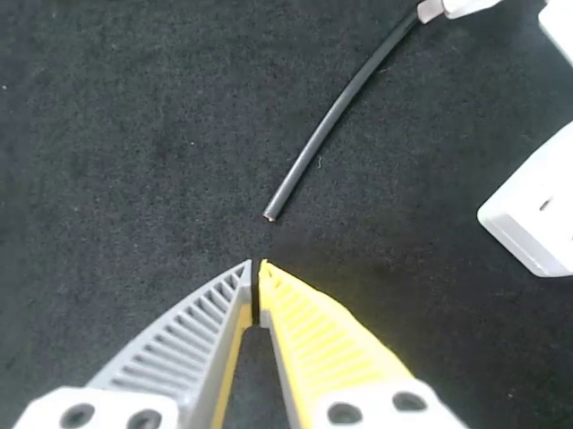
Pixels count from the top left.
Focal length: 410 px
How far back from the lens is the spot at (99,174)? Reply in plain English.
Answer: Seen from the camera, the spot at (99,174) lies at a depth of 14.6 cm.
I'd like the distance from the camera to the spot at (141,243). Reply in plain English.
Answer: The spot at (141,243) lies at roughly 14.1 cm from the camera.
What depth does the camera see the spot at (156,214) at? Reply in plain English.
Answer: From the lens, the spot at (156,214) is about 14.2 cm away.
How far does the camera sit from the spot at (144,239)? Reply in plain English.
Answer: Measured from the camera, the spot at (144,239) is 14.2 cm away.
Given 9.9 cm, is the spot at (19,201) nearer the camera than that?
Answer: nope
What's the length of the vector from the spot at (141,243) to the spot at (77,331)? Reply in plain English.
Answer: The straight-line distance between the spot at (141,243) and the spot at (77,331) is 3.6 cm.
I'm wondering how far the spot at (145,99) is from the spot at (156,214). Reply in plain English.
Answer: The actual distance between the spot at (156,214) and the spot at (145,99) is close to 4.2 cm.
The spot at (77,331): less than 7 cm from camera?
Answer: nope
